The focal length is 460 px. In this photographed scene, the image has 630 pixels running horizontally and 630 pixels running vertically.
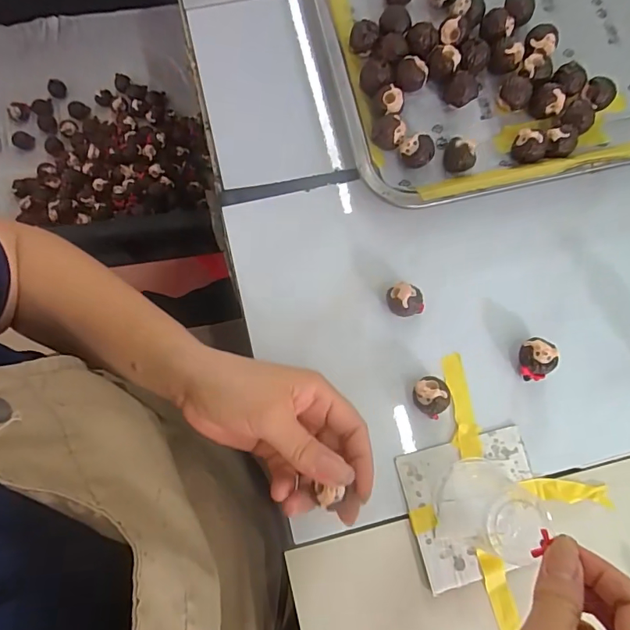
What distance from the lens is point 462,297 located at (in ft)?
1.148

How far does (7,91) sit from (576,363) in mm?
868

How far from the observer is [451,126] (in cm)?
37.3

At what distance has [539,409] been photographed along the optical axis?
0.337 m

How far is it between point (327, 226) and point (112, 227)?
12.16 inches

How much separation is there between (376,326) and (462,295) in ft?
0.230

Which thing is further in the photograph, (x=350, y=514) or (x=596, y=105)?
(x=596, y=105)

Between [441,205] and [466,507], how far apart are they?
21.5 centimetres

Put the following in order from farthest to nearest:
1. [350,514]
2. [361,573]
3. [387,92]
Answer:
[387,92]
[361,573]
[350,514]

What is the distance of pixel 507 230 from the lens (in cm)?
35.1

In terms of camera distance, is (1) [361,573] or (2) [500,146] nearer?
(1) [361,573]

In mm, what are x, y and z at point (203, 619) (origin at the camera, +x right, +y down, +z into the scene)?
(-54, 147, 223)

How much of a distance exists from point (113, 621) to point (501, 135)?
0.408 metres

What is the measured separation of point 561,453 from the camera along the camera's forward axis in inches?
13.07

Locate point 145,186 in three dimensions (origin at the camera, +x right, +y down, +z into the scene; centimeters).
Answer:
(-23.1, -17.6, 62.4)

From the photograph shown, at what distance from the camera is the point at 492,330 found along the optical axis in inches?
13.73

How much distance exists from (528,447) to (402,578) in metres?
0.127

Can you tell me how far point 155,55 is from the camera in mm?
708

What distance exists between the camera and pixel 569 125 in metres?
0.354

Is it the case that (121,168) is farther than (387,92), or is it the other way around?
(121,168)

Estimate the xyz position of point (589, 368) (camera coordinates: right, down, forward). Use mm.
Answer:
(205, 40, 347)

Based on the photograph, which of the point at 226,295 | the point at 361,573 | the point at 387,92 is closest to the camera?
the point at 361,573

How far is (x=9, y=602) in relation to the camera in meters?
0.183
